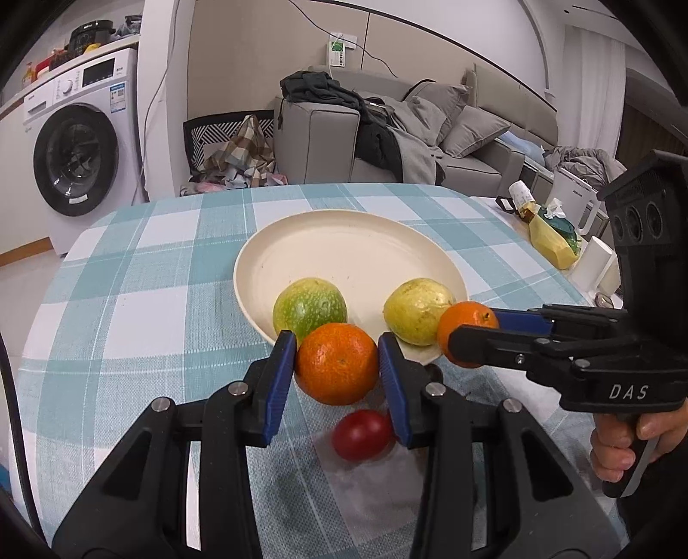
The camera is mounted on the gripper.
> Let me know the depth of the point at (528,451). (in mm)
about 47 millimetres
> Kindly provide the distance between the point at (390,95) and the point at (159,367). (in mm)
about 1732 millimetres
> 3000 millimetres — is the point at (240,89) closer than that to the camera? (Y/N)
Y
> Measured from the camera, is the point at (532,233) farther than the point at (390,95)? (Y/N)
N
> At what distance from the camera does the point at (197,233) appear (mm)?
about 274 millimetres
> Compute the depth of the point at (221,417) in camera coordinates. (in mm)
about 64 millimetres
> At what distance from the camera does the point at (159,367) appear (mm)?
about 147 millimetres
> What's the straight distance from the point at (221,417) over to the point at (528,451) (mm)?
about 92 millimetres
